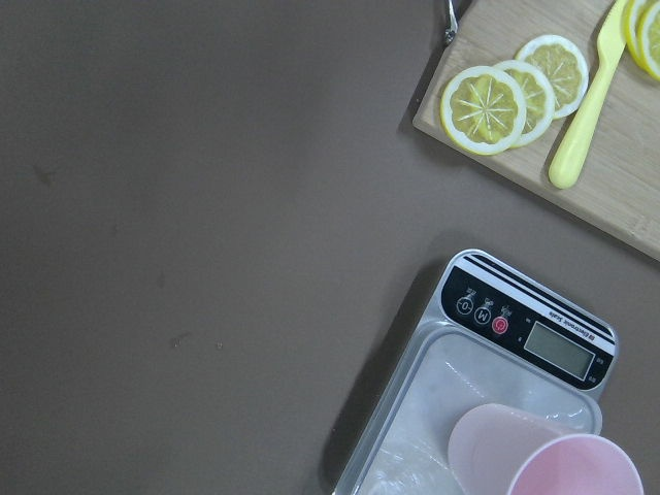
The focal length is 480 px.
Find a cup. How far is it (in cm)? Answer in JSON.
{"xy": [507, 451], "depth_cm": 23.8}
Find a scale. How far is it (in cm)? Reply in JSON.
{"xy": [498, 339], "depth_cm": 32.5}
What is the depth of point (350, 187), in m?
0.327
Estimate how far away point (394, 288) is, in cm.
33.4
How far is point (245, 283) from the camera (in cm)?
31.5
